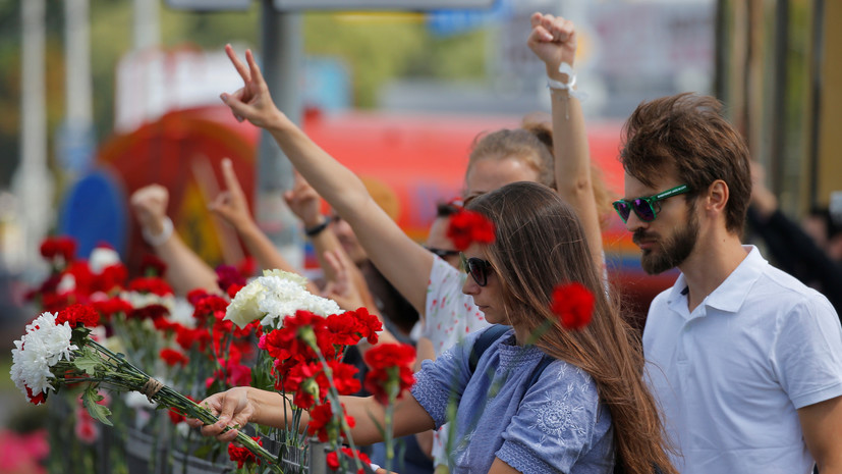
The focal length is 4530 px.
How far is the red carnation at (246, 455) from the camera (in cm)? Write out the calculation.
Opposite edges: (228, 444), (253, 469)
True size: about 5.9 cm
Size in pixels = sqrt((253 - 228)^2 + (469 - 444)^2) = 35 px
Distance from the camera = focal length * true size / size in pixels = 4530 * 5.9 / 35 = 763.6 cm
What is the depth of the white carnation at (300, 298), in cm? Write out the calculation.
Opposite edges: (262, 311), (343, 309)
True size: about 13.6 cm
Size in pixels = sqrt((343 - 262)^2 + (311 - 309)^2) = 81 px
Distance from the camera = focal length * true size / size in pixels = 4530 * 13.6 / 81 = 760.6 cm
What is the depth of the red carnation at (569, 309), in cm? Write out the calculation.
Opposite edges: (572, 282), (572, 330)
True size: about 7.7 cm
Size in pixels = 330 - 282 = 48 px
Distance from the camera = focal length * true size / size in pixels = 4530 * 7.7 / 48 = 726.7 cm
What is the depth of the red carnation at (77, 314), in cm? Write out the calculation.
Opposite edges: (56, 316), (99, 316)
True size: about 7.2 cm
Size in pixels = 99 - 56 = 43 px
Distance from the camera = focal length * true size / size in pixels = 4530 * 7.2 / 43 = 758.5 cm
